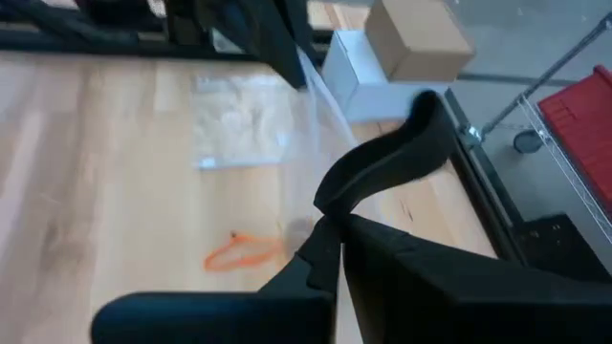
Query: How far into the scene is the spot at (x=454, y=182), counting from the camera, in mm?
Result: 440 mm
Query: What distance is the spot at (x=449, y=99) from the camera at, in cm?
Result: 176.6 cm
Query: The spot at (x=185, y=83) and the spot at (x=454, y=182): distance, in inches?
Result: 15.8 in
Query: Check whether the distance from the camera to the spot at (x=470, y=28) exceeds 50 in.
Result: Yes
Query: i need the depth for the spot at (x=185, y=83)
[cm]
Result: 42.1 cm
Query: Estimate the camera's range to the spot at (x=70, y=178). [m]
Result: 0.321 m
